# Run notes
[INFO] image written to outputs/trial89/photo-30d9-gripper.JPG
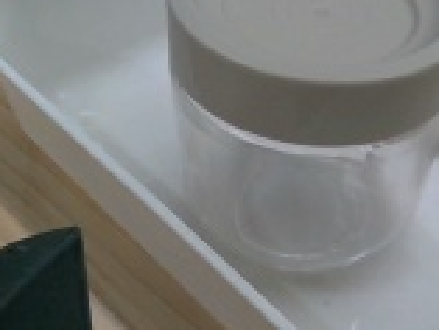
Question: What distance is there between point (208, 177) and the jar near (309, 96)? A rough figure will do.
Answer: 0.05 metres.

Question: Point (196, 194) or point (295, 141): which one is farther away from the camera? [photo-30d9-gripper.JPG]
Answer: Point (196, 194).

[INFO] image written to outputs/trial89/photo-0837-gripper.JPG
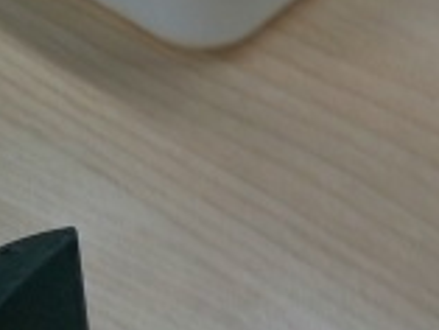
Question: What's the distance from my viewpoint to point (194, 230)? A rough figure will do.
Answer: 0.15 metres.

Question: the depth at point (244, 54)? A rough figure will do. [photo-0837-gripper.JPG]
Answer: 0.19 metres.

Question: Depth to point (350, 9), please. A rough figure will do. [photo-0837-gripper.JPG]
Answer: 0.21 metres.

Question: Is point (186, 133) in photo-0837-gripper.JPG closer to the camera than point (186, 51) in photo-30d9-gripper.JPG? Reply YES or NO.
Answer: NO.

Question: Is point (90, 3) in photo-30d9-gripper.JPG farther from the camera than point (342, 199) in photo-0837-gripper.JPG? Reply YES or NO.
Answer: YES.

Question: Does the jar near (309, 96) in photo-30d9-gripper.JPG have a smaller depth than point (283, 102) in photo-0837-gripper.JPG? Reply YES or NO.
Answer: YES.

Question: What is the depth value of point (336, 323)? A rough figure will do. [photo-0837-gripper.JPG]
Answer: 0.13 metres.

